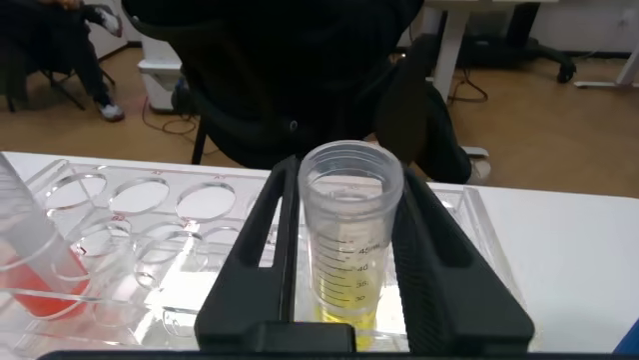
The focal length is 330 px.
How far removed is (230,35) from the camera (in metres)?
0.54

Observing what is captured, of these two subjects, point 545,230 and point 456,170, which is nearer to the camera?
point 545,230

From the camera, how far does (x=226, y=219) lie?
25.0cm

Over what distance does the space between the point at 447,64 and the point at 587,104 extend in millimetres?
1375

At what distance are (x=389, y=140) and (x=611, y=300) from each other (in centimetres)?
62.8

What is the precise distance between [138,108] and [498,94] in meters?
2.35

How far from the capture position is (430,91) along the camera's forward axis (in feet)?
3.24

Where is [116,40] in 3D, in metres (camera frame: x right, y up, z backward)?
(-1.858, 1.324, -2.970)

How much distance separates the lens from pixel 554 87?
87.19 inches

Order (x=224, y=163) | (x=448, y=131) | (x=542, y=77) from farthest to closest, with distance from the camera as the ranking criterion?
(x=542, y=77) → (x=224, y=163) → (x=448, y=131)

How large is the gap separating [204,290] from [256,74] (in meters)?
0.50

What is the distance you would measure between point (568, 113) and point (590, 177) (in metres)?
0.68

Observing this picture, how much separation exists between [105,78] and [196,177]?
2.71 meters

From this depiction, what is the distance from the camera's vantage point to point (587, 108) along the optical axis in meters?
1.97

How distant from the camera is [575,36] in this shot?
8.462 feet

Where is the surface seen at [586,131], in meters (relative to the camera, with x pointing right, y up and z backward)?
(1.476, 0.286, -1.756)

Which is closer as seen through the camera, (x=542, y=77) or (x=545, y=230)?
(x=545, y=230)

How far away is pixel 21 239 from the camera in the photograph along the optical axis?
0.433ft

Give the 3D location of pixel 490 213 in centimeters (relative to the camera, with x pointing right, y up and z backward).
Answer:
(13.5, -2.3, -25.1)

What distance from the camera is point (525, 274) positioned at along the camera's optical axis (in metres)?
0.21

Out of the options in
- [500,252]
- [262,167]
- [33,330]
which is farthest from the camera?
[262,167]

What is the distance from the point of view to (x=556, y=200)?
26.3cm

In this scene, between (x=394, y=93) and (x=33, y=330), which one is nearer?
(x=33, y=330)
